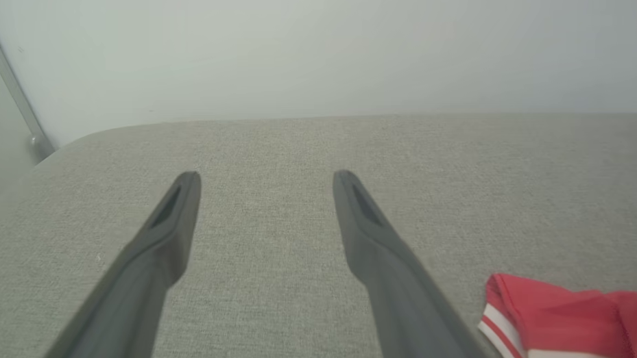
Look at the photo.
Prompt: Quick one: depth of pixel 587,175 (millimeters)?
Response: I'd estimate 313 mm.

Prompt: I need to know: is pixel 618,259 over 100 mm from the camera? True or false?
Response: True.

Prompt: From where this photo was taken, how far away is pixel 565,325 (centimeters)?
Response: 19.6 cm.

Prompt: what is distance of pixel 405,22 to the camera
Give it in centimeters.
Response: 55.8 cm or so.

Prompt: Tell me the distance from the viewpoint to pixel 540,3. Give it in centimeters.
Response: It's about 53.9 cm away.

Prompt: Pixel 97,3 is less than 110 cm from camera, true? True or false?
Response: True.

